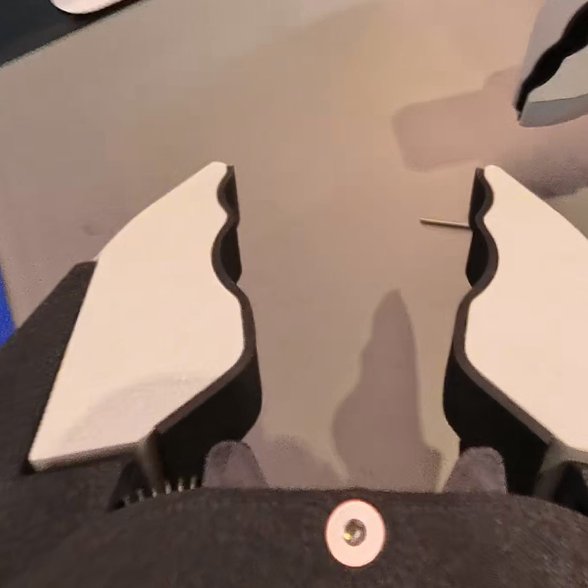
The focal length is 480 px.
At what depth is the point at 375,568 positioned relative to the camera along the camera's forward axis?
0.05 meters

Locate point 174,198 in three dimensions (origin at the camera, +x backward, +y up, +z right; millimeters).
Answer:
(-111, 23, -26)

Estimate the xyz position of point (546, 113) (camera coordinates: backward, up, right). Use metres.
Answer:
(-0.198, 0.084, 0.117)

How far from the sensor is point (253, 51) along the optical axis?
0.32 metres

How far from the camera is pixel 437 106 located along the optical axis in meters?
0.28

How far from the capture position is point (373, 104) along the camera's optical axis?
28.7 centimetres

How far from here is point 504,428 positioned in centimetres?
6.9

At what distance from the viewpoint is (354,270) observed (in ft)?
0.85

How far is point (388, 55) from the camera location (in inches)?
11.65

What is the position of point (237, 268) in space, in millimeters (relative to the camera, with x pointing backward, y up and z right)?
(-119, 8, -13)

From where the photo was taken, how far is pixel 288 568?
2.12 inches

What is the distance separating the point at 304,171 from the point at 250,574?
0.25 metres

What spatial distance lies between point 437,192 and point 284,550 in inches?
9.35

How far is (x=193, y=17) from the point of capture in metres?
0.34
